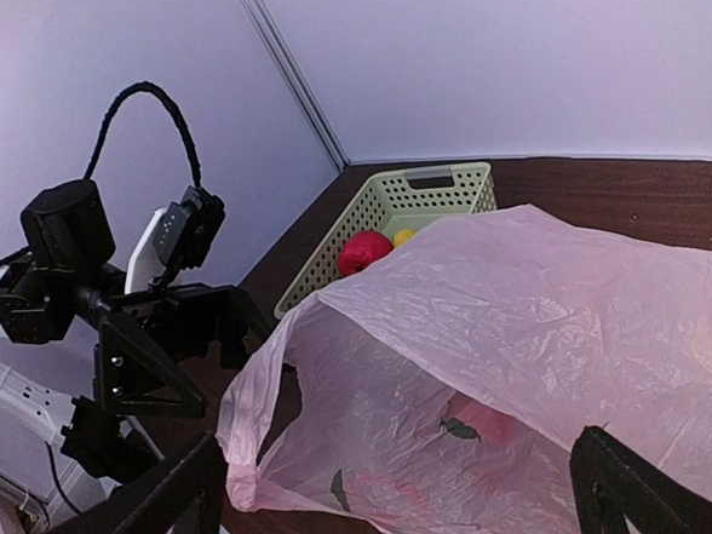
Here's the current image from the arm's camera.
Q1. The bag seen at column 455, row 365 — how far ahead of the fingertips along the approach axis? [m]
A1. 0.095 m.

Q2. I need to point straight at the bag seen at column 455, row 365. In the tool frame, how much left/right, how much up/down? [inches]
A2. Right: 1.2 in, down: 2.0 in.

